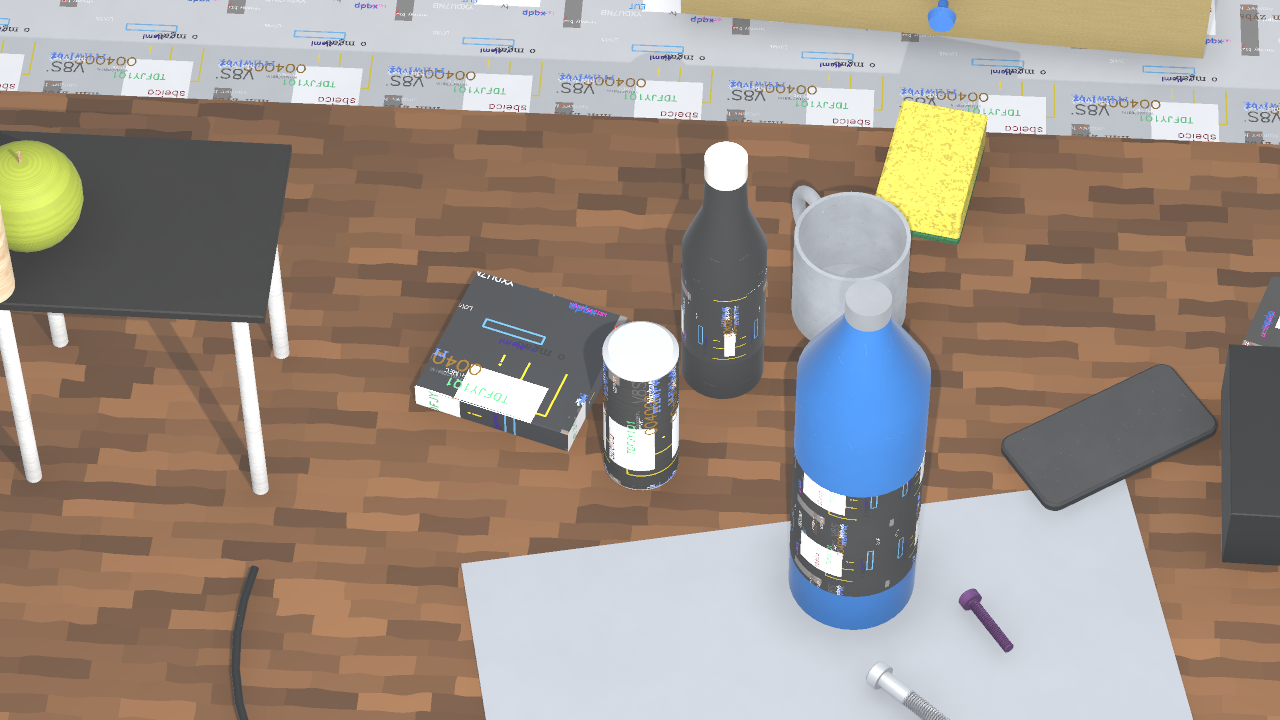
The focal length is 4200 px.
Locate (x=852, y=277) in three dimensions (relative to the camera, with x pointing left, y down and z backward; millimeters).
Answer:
(-157, -61, -3098)

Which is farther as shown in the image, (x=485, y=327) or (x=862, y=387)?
(x=485, y=327)

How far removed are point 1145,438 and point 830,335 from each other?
0.372 metres

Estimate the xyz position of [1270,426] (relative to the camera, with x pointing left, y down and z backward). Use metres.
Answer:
(-0.441, 0.047, -2.943)

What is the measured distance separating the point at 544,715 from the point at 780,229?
0.465 metres

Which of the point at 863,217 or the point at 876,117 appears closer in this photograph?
the point at 863,217

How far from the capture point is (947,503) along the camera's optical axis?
2.972 meters

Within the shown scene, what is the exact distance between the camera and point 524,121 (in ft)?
10.494

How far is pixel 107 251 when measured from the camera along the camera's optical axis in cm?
284.1

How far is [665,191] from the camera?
315.5 cm

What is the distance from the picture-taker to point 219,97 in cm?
406.0

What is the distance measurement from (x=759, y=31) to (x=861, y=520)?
1.375m

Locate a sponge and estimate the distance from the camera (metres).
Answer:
[933, 168], 3.117 metres

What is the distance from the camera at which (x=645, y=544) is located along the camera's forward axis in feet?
9.683

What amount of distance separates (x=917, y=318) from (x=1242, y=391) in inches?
10.06

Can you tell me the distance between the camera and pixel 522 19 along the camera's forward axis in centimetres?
412.1

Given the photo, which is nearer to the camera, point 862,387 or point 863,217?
point 862,387

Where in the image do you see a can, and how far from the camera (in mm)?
(641,405), 2901 mm

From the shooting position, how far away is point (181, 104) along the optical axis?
3211 mm
